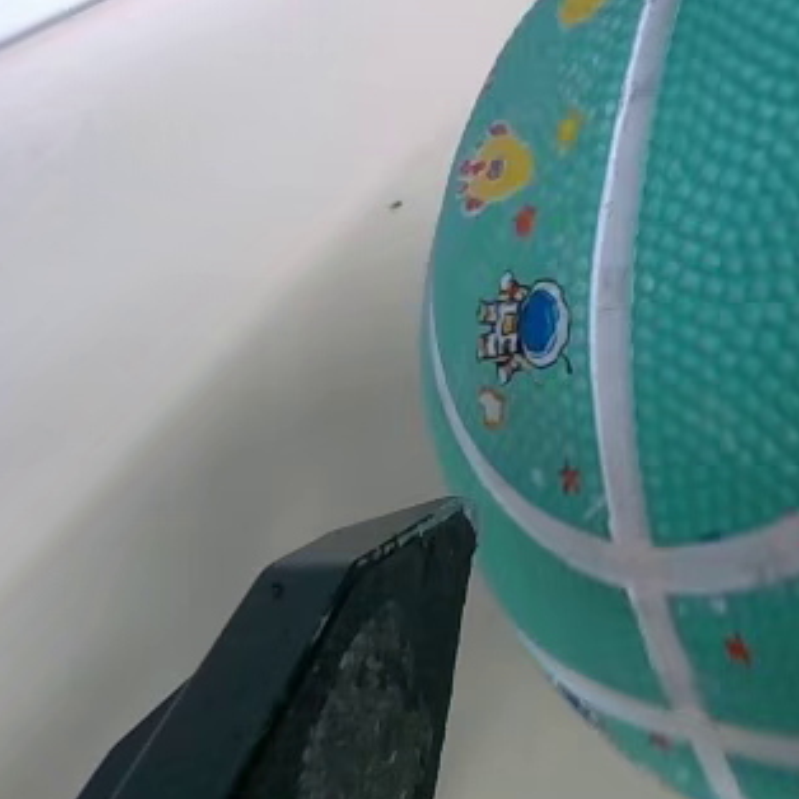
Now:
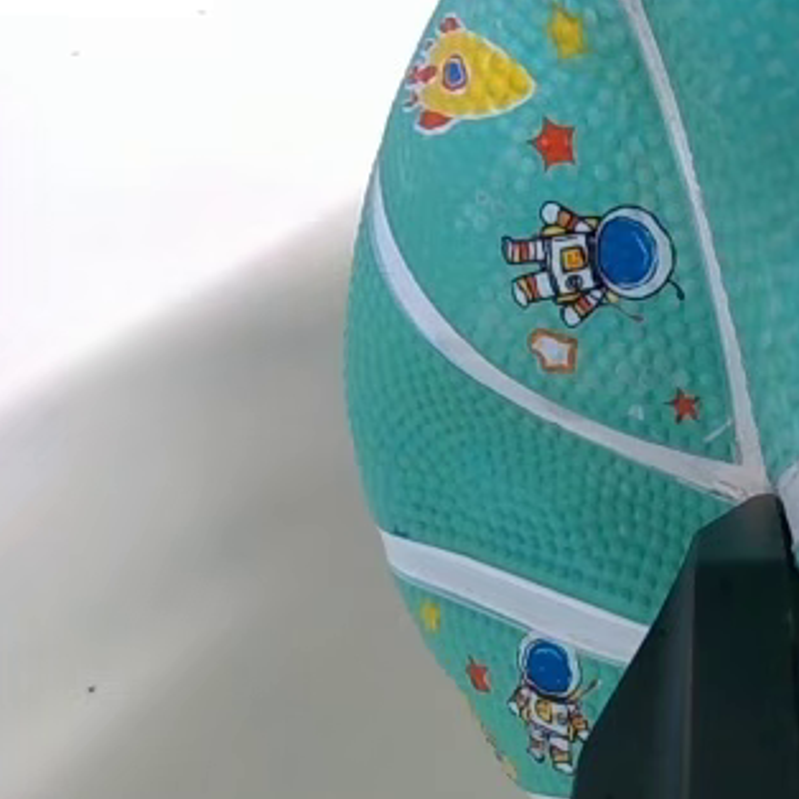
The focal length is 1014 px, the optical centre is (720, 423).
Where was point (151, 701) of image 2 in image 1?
out of view
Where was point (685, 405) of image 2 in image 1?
moved
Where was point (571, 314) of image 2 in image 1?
moved
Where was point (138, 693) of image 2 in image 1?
out of view
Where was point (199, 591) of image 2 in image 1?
hidden
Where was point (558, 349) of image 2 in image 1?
moved
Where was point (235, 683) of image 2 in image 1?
out of view
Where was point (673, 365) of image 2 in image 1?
moved
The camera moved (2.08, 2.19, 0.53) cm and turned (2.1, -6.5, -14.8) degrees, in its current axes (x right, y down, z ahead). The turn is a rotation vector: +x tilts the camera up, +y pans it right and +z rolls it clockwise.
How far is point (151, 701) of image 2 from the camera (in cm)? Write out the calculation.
Match in image 1: out of view, so can't triangulate
Estimated depth ~ 19.2 cm
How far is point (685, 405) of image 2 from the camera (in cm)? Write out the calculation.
Match in image 1: it moved, so can't triangulate
Estimated depth ~ 10.1 cm
